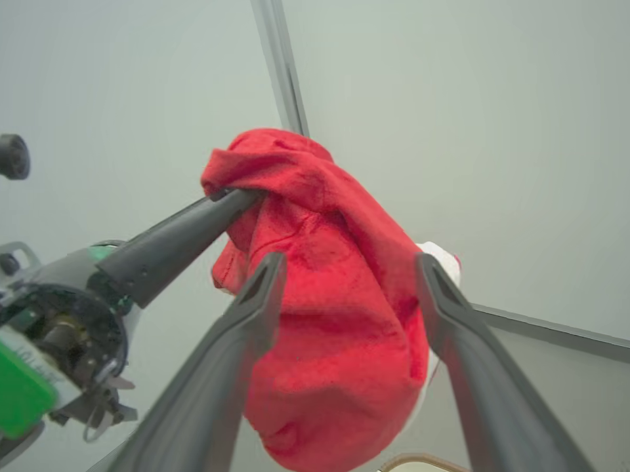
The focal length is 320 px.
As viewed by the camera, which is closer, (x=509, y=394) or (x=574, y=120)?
(x=509, y=394)

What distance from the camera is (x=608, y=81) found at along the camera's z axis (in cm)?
48.6

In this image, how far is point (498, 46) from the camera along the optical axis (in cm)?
56.9

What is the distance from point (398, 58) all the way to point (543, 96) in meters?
0.309

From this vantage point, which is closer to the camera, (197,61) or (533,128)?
(533,128)

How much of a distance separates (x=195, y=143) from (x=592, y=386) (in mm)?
1002

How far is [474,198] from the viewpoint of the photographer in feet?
2.372

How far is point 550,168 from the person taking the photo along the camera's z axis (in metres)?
0.595

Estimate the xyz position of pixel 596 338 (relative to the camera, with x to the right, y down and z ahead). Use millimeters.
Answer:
(626, 229, 661)

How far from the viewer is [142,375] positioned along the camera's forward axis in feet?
2.331

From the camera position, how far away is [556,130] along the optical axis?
22.16 inches

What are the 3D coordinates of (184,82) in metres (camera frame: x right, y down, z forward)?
(-0.274, -0.324, 0.690)

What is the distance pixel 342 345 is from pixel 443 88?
68.8cm

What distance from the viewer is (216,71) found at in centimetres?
74.6

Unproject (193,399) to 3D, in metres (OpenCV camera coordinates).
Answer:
(-0.023, 0.032, 0.063)

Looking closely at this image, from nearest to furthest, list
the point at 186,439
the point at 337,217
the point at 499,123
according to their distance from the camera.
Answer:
the point at 186,439 < the point at 337,217 < the point at 499,123

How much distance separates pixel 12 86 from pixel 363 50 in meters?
0.653

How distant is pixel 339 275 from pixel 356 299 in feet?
0.045

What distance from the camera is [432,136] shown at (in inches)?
28.58

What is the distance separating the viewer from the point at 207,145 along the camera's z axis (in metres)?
0.743

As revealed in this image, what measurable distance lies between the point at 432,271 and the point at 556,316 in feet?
2.681

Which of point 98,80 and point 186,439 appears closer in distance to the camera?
point 186,439

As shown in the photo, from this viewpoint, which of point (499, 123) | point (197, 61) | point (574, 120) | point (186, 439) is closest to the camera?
point (186, 439)
